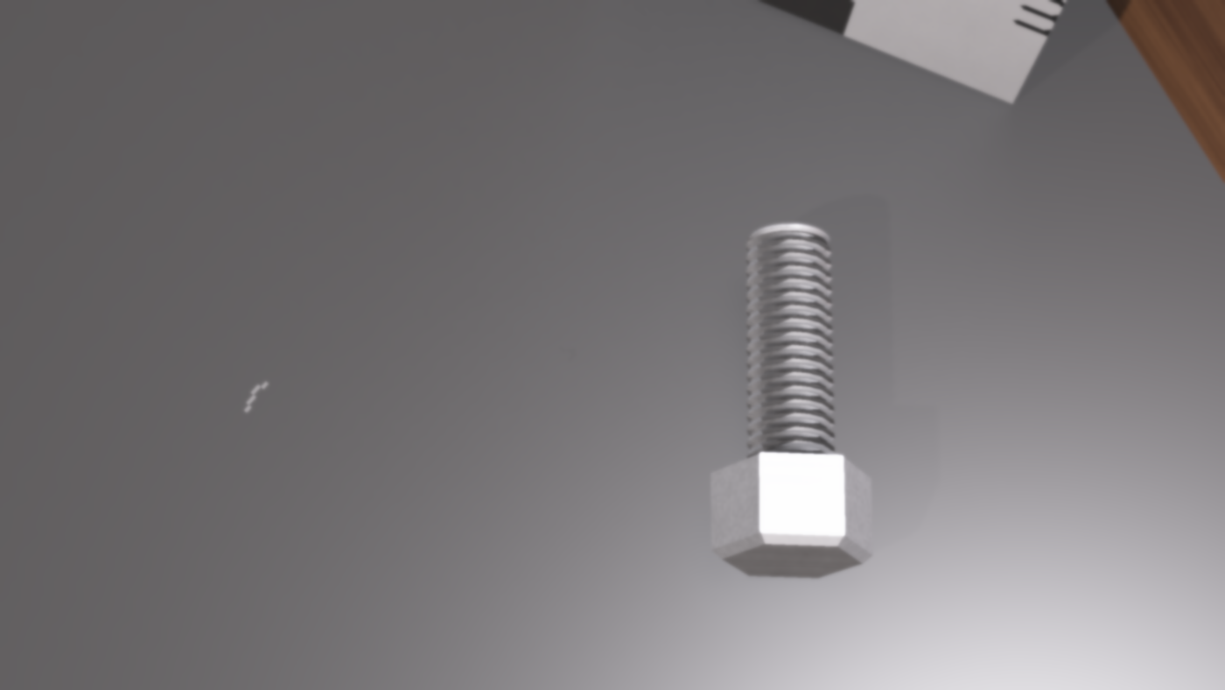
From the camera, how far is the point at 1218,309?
471 millimetres

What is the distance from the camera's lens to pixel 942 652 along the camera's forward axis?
17.45 inches

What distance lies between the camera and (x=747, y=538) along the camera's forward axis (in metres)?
0.425

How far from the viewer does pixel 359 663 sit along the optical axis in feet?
1.426

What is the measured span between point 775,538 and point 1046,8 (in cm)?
11.0

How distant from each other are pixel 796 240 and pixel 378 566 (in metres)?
0.096

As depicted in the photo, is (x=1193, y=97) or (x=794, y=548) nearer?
(x=794, y=548)

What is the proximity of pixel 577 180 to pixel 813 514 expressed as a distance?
86mm

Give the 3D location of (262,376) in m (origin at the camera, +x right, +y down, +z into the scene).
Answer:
(-0.064, 0.006, 0.452)

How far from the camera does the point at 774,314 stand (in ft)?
1.459

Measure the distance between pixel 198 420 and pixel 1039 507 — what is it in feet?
0.509

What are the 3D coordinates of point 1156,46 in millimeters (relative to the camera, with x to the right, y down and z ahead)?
(106, -58, 481)

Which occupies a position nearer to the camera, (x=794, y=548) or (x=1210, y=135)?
(x=794, y=548)

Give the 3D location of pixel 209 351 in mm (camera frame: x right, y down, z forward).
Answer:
(-74, 1, 452)

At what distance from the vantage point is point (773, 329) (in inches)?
17.45

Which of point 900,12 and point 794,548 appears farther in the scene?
point 900,12

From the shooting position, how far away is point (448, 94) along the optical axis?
1.555 feet

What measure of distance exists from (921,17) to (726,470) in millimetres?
98

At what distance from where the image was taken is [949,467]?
45.6cm

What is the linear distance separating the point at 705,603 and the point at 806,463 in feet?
0.114

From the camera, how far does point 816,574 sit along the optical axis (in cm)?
44.2
